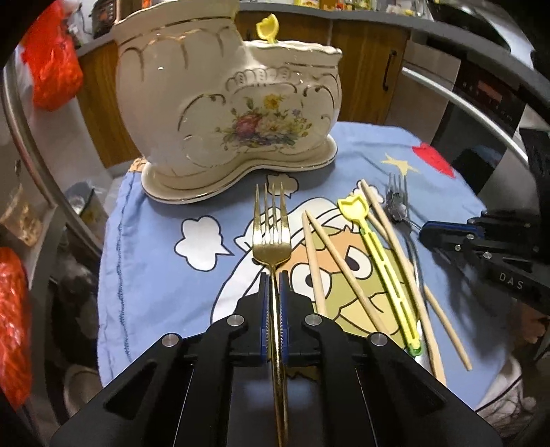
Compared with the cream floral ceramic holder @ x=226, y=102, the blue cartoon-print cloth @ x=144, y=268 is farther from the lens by 2.2 centimetres.
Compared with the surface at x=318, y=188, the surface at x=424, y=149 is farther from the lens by 7.9 centimetres.
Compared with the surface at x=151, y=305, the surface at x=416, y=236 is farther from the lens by 4.7 centimetres.
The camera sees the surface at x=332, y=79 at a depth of 12.3 centimetres.
